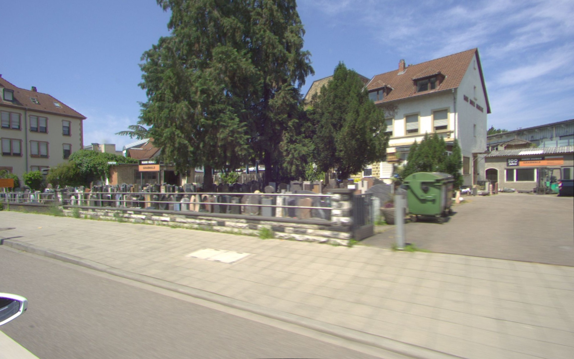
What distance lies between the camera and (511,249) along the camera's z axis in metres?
5.59

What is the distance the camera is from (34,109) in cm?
4001

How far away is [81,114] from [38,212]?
3912cm

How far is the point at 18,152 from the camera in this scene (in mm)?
38952

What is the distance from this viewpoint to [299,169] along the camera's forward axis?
56.8 ft

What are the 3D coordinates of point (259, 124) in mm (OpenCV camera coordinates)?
(-1620, -3423, 17258)

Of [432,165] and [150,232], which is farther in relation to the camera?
[432,165]

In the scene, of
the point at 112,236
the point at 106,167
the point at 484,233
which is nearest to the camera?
the point at 484,233

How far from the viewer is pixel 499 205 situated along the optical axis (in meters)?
13.8

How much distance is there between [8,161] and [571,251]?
5258 centimetres

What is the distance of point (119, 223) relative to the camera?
1031cm

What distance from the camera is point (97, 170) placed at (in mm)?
32208

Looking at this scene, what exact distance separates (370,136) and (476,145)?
16454mm

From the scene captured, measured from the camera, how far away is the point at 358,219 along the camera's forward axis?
650 centimetres

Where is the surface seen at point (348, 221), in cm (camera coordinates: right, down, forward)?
(127, 72, 609)

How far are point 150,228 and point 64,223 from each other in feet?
13.7

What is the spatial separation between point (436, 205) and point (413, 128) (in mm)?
19199

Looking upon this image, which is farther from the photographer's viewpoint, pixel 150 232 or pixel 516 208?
pixel 516 208

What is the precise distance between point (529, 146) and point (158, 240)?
42204 mm

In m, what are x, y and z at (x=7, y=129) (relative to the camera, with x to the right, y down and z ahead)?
(-35.99, -6.84, 37.78)

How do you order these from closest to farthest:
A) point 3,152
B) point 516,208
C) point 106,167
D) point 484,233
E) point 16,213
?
point 484,233 < point 516,208 < point 16,213 < point 106,167 < point 3,152

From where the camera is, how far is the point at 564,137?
32382 millimetres

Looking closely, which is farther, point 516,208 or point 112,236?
point 516,208
